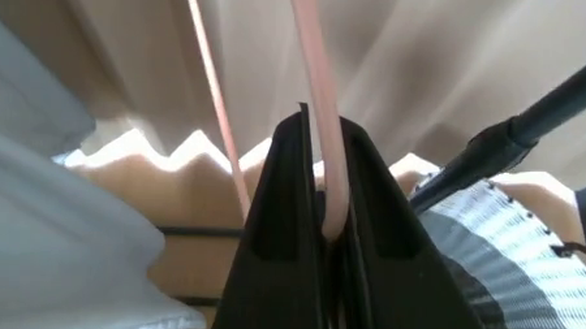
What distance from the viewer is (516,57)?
66.5 centimetres

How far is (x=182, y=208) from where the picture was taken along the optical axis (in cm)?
104.9

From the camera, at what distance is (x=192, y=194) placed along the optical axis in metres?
1.060

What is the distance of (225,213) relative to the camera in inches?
41.77

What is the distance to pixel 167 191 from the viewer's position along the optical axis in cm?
105.3

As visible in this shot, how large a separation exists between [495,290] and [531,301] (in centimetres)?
8.8

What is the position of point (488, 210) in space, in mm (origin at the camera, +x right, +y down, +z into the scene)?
(340, 79, 744)

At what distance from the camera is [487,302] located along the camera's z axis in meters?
0.906

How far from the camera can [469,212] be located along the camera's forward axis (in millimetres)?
782

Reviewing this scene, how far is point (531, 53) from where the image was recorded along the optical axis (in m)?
0.651

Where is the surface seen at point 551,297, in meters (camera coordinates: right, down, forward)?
(0.444, 0.228, 0.740)

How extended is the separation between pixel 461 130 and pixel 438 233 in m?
0.215

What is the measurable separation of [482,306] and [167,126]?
2.658ft

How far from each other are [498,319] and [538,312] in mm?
122

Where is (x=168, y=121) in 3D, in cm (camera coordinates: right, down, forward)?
(-29.1, -10.1, 99.3)

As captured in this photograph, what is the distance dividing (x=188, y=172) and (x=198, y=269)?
240 millimetres

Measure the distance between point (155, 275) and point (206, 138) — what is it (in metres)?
0.353

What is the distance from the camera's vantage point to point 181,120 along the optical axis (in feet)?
3.239
